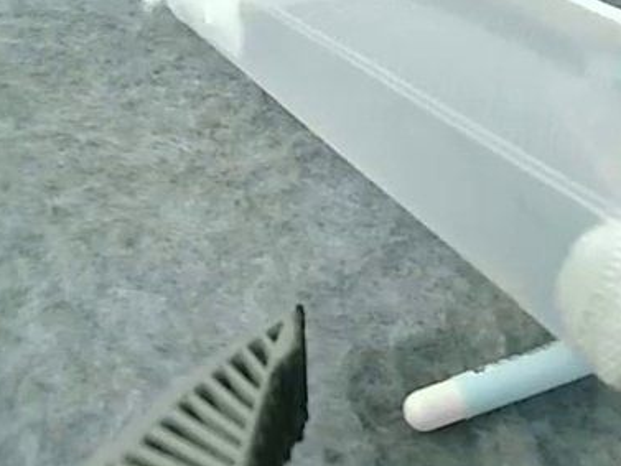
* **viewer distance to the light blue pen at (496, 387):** 19.1 centimetres
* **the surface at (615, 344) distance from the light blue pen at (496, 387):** 7.5 centimetres
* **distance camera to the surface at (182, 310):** 21.3 centimetres
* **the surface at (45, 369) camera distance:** 20.8 centimetres
